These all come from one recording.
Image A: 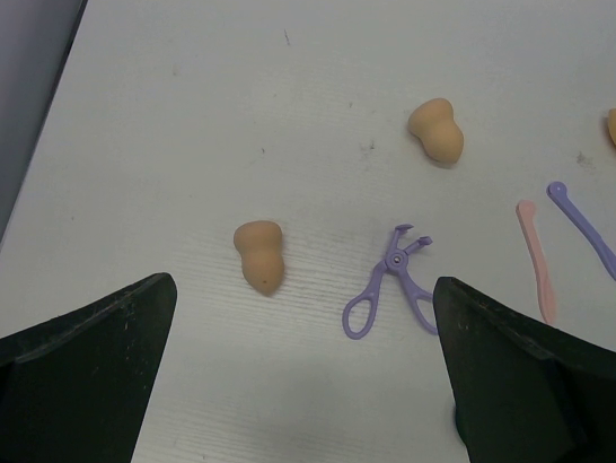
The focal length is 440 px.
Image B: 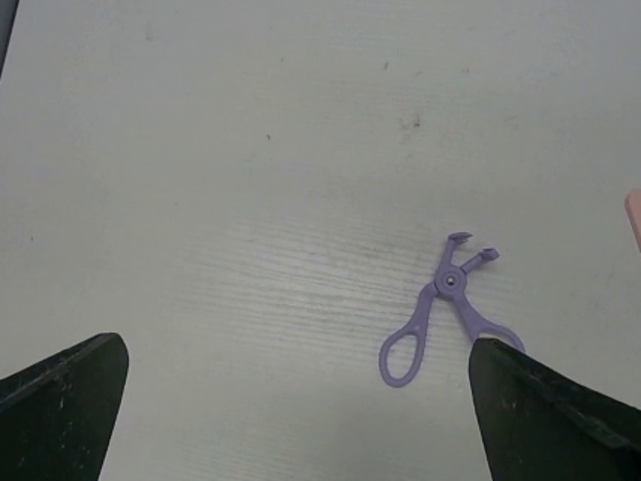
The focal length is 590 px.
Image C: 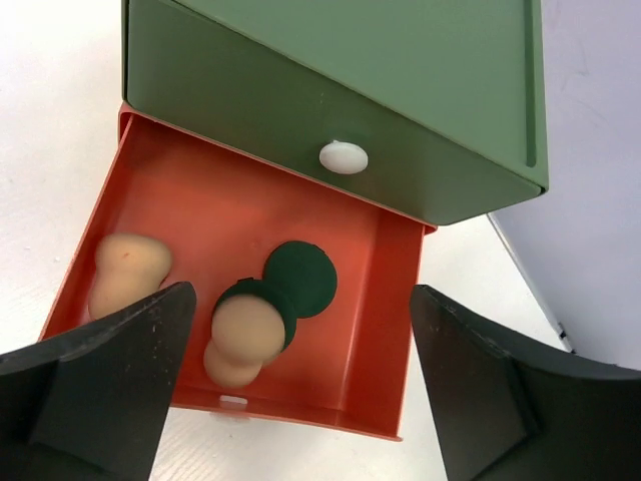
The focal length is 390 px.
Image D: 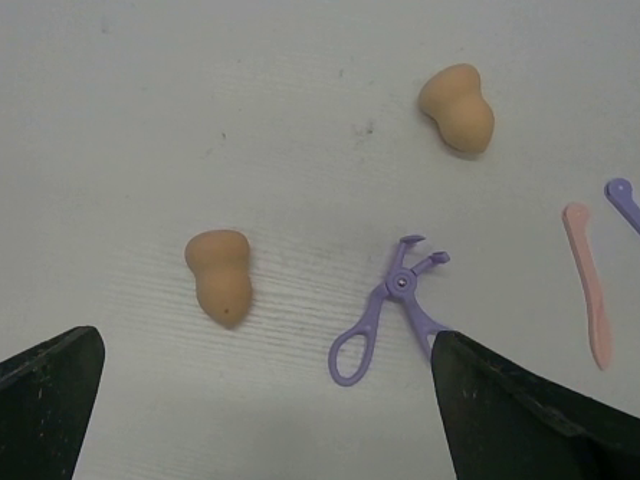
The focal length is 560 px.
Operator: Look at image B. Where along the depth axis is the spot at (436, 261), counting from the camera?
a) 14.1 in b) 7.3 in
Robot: a)
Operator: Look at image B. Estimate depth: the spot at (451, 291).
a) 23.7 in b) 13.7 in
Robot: b)
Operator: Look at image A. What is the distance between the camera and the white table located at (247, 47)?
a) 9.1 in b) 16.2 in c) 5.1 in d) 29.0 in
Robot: b)
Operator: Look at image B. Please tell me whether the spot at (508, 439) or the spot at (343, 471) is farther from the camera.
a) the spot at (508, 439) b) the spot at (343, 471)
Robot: b)
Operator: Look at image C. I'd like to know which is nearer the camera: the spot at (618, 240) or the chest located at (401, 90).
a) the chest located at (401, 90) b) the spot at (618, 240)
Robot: a)
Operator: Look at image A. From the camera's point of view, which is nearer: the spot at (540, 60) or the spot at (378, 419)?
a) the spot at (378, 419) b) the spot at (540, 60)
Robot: a)
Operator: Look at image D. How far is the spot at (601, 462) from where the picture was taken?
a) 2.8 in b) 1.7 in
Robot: a)
